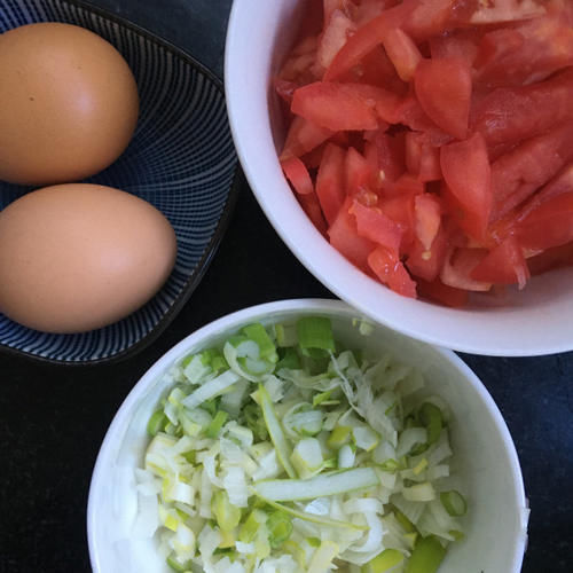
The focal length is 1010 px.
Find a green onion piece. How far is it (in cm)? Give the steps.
Position in the image: (316, 485)
Endpoints: (254, 492), (377, 477)
Apparent span = √((377 - 254)² + (492 - 477)²) = 124 px
Actual span ≈ 4.0 cm
Distance = focal length · actual span / apparent span = 1010 · 4.0 / 124 = 32.6 cm
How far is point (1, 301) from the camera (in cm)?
33.8
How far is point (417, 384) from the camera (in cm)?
34.3
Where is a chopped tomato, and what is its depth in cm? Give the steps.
Position in the image: (468, 183)
Endpoints: (462, 141), (477, 238)
Apparent span = √((477 - 462)² + (238 - 141)²) = 98 px
Actual span ≈ 2.8 cm
Distance = focal length · actual span / apparent span = 1010 · 2.8 / 98 = 28.9 cm
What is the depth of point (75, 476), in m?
0.367
